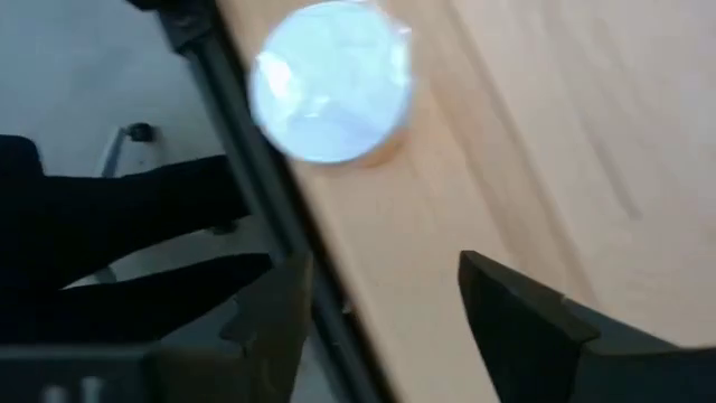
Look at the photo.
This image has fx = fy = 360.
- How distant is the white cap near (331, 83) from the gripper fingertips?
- 5 cm
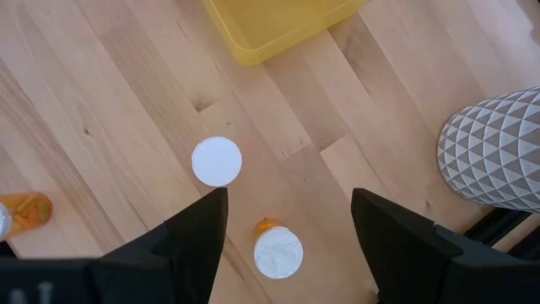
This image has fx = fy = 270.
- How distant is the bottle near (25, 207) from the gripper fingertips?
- 28 cm
